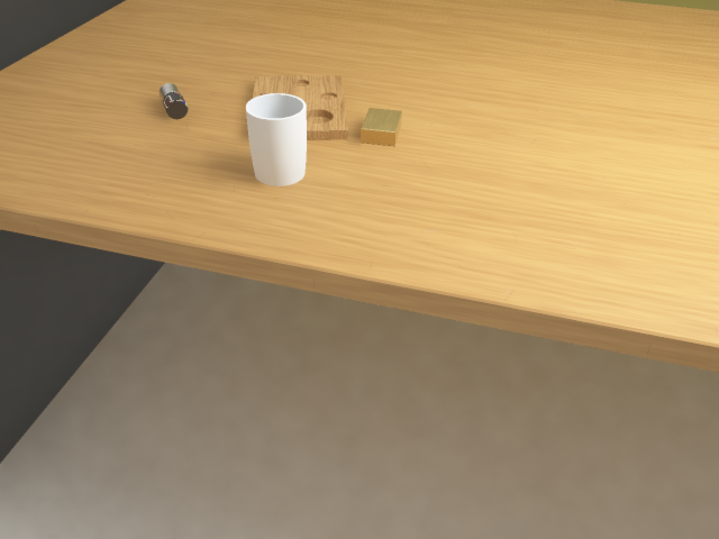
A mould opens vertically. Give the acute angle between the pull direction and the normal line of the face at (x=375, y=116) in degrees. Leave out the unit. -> 0
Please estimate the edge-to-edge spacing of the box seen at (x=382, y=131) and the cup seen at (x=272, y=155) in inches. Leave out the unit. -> 3.3
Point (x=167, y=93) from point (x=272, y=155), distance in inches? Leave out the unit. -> 8.8
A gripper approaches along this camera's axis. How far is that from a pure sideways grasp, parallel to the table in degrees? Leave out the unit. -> 39
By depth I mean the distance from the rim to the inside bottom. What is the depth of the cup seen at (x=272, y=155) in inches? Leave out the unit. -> 2.9
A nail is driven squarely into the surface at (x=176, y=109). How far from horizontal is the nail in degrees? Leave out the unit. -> 0
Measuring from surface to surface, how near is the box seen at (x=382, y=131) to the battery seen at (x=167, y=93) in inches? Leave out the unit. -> 8.5
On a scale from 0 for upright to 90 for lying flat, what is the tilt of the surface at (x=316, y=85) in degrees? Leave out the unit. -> 90
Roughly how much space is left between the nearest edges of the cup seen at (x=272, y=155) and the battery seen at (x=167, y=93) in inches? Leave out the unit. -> 5.8
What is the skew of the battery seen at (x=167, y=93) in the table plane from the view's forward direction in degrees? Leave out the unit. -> 24
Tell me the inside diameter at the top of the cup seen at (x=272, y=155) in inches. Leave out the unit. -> 2.2
